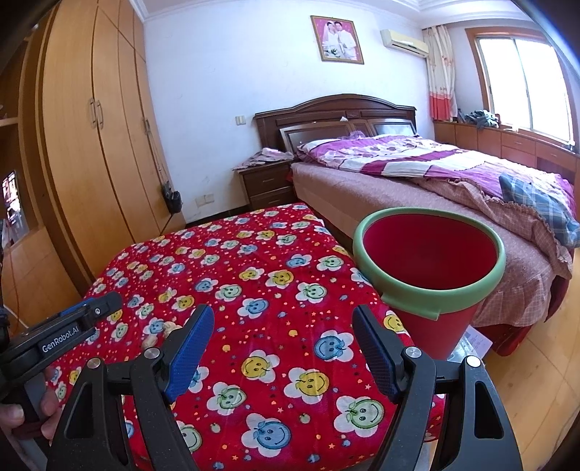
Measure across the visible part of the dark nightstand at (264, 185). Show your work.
Physical span ≈ 39.5 cm
Edges: (244, 189), (290, 181)
Span in the image = √((290 - 244)² + (189 - 181)²) = 47 px
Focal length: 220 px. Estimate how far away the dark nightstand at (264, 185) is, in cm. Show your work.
Distance from the camera = focal length · physical span / span in the image = 220 · 39.5 / 47 = 184.9 cm
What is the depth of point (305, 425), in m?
0.13
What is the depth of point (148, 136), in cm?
129.4
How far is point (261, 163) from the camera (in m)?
1.78
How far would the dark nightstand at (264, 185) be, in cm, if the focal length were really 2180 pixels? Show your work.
Distance from the camera = focal length · physical span / span in the image = 2180 · 39.5 / 47 = 1832.1 cm
